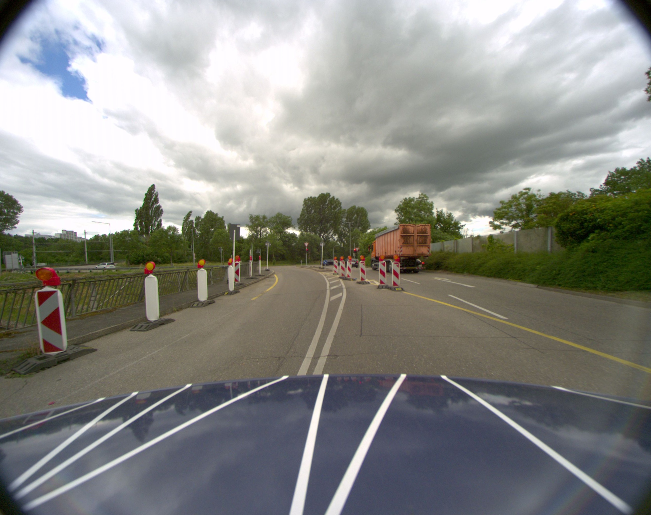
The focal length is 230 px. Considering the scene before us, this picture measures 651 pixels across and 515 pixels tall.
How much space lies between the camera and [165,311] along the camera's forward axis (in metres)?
6.95

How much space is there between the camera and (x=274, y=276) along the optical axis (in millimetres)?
20178

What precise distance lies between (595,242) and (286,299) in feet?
37.0

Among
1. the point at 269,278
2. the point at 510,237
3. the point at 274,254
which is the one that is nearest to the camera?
the point at 510,237

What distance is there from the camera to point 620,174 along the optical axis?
24817mm

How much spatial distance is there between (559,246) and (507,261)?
6.63 ft

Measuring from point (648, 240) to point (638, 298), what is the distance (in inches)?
72.4

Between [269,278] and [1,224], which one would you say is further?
[1,224]

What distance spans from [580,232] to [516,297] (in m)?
3.54

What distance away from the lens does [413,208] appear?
44.0 m

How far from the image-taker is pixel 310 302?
813 centimetres

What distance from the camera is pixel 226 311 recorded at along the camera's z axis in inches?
290

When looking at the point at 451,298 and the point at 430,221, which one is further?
the point at 430,221

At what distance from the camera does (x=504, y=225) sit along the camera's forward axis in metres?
14.2

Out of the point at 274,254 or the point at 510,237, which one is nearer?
the point at 510,237

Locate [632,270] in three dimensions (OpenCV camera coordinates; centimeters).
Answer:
(907, 30, 677)

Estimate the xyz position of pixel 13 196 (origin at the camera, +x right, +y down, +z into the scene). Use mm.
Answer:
(-97261, -19768, 70973)

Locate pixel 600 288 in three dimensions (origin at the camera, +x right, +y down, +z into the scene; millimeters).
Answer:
(8550, 871, 7136)

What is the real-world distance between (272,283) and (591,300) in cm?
1412

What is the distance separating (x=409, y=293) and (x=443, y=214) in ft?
143

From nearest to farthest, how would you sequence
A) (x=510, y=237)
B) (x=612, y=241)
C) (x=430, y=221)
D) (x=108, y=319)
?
(x=108, y=319) → (x=612, y=241) → (x=510, y=237) → (x=430, y=221)

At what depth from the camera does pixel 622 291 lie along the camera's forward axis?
6691 millimetres

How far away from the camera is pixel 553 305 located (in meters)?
7.23
